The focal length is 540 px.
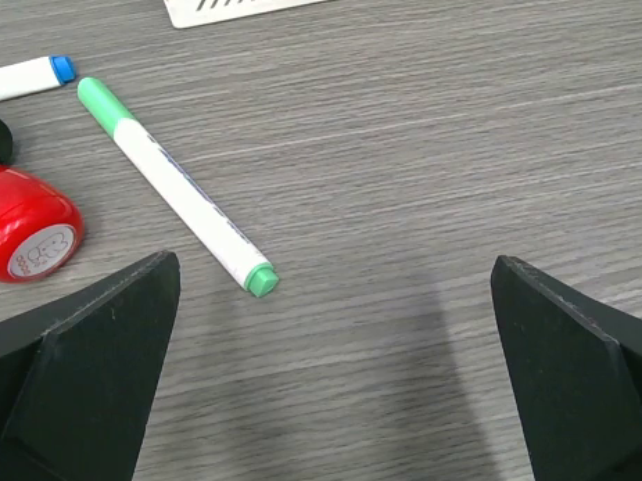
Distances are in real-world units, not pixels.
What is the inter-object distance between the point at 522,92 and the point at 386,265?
103 mm

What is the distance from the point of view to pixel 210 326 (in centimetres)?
19.4

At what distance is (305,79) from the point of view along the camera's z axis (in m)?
0.238

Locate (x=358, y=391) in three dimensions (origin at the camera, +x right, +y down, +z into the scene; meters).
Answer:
(0.013, 0.050, 0.184)

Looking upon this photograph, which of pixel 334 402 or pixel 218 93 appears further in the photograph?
pixel 218 93

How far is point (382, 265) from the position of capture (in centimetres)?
20.2

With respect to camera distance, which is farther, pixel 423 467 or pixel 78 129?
pixel 78 129

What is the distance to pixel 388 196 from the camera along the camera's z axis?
0.700ft

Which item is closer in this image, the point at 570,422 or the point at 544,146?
the point at 570,422

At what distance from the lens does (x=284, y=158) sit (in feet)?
0.727

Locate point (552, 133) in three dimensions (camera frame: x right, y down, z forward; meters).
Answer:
(0.098, -0.045, 0.223)

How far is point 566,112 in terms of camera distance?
228mm

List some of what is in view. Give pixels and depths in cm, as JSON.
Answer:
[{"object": "green-capped pen", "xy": [180, 190], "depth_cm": 20.6}]

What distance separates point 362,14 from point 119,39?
11.5cm

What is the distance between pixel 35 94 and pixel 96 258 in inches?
3.47

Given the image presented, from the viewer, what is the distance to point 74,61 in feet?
0.806

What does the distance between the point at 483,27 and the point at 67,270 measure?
0.209 meters

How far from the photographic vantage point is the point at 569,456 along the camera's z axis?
101mm
